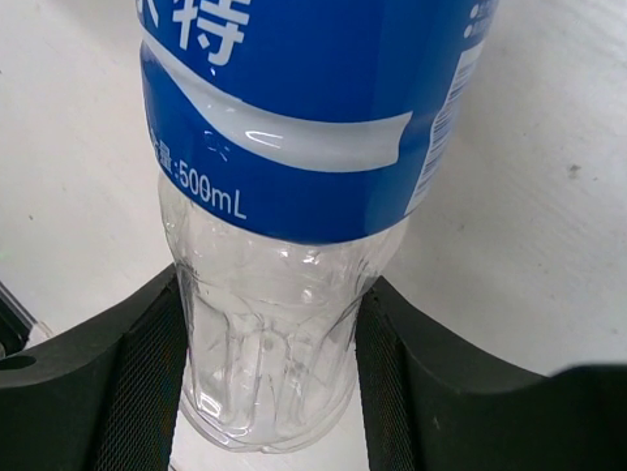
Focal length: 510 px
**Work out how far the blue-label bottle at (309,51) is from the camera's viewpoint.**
74 millimeters

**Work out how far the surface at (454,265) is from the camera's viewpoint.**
247 millimeters

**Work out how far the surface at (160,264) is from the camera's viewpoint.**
339 millimeters

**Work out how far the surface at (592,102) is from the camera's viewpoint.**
202 millimeters

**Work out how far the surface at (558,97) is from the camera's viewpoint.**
207 millimeters

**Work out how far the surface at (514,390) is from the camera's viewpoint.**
43 millimeters

